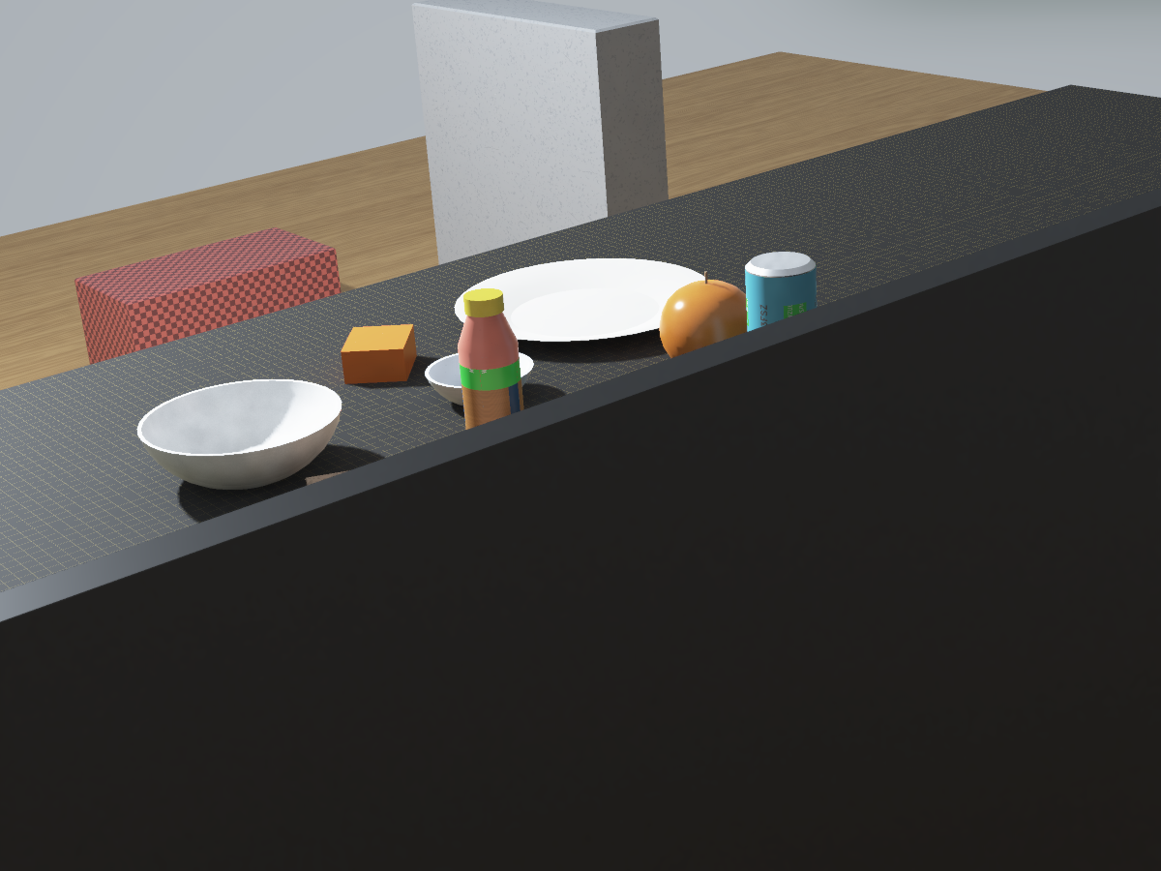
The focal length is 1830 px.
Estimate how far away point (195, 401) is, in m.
1.458
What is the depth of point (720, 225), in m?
1.955
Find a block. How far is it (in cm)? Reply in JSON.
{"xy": [378, 354], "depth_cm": 157.4}
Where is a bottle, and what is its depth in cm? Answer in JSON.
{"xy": [489, 360], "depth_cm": 137.1}
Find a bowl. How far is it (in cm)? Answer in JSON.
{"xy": [240, 430], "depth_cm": 146.4}
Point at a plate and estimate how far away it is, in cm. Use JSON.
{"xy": [585, 297], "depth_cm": 174.8}
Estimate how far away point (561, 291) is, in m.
1.770
